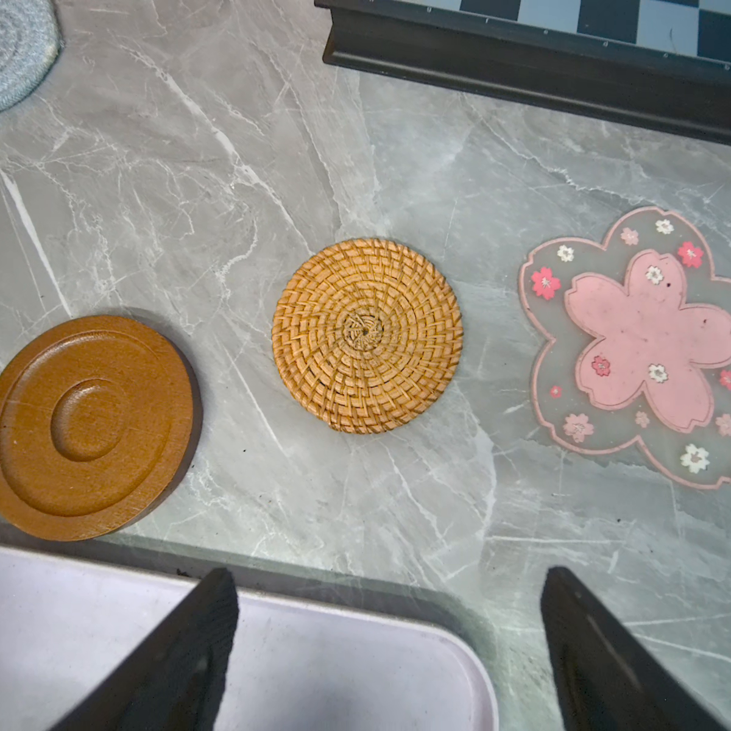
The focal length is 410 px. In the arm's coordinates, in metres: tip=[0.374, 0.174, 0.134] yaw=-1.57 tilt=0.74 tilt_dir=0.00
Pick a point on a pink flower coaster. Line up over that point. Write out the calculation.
Pink flower coaster: pixel (667, 341)
Where the gripper would land: (392, 532)
Offset right in the picture ~ 0.159 m
Offset up in the picture ~ 0.097 m
Picture right, in the arm's axes = (cos(yaw), sin(yaw)) = (cos(-1.57), sin(-1.57)) = (0.001, -1.000)
Picture up, in the arm's axes = (-sin(yaw), cos(yaw)) = (1.000, 0.001)
Move = offset right * picture right + offset up * picture up = 0.159 * (0.001, -1.000) + 0.097 * (1.000, 0.001) = (0.097, -0.159) m
Goal = tip + move = (0.374, 0.174) + (0.097, -0.159) = (0.471, 0.015) m
Distance to move = sqrt(0.097**2 + (-0.159)**2) = 0.186 m
Lined up to begin with (within 0.02 m)? 0.186 >= 0.02, so no
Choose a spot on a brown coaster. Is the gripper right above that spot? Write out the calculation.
Brown coaster: pixel (91, 415)
Where the gripper would land: (392, 532)
Offset right in the picture ~ -0.164 m
Offset up in the picture ~ 0.055 m
Picture right, in the arm's axes = (cos(yaw), sin(yaw)) = (cos(-1.57), sin(-1.57)) = (0.001, -1.000)
Picture up, in the arm's axes = (-sin(yaw), cos(yaw)) = (1.000, 0.001)
Move = offset right * picture right + offset up * picture up = -0.164 * (0.001, -1.000) + 0.055 * (1.000, 0.001) = (0.055, 0.164) m
Goal = tip + move = (0.374, 0.174) + (0.055, 0.164) = (0.429, 0.338) m
Distance to move = sqrt(0.055**2 + 0.164**2) = 0.173 m
Lined up (within 0.02 m)? 0.173 >= 0.02, so no
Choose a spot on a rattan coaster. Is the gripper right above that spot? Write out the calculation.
Rattan coaster: pixel (367, 326)
Where the gripper would land: (392, 532)
Offset right in the picture ~ -0.015 m
Offset up in the picture ~ 0.103 m
Picture right, in the arm's axes = (cos(yaw), sin(yaw)) = (cos(-1.57), sin(-1.57)) = (0.001, -1.000)
Picture up, in the arm's axes = (-sin(yaw), cos(yaw)) = (1.000, 0.001)
Move = offset right * picture right + offset up * picture up = -0.015 * (0.001, -1.000) + 0.103 * (1.000, 0.001) = (0.103, 0.015) m
Goal = tip + move = (0.374, 0.174) + (0.103, 0.015) = (0.477, 0.189) m
Distance to move = sqrt(0.103**2 + 0.015**2) = 0.104 m
Lined up (within 0.02 m)? 0.104 >= 0.02, so no
